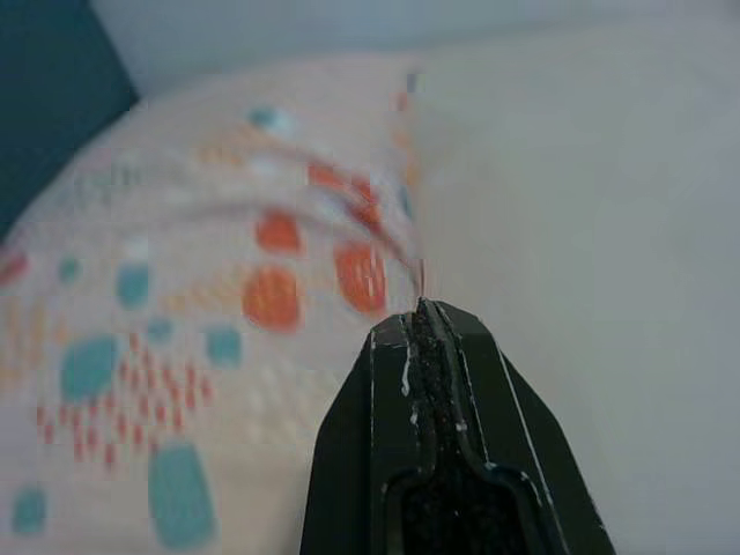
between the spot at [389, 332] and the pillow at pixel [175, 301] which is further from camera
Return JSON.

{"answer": "pillow at pixel [175, 301]"}

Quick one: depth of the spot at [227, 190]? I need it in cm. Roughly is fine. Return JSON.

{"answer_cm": 21}

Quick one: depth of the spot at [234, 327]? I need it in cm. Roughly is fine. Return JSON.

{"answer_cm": 17}

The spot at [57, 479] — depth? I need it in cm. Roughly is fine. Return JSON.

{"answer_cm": 14}

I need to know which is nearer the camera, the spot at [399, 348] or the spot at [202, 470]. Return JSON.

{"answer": "spot at [399, 348]"}

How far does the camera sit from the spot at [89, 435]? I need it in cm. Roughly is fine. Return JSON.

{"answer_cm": 15}

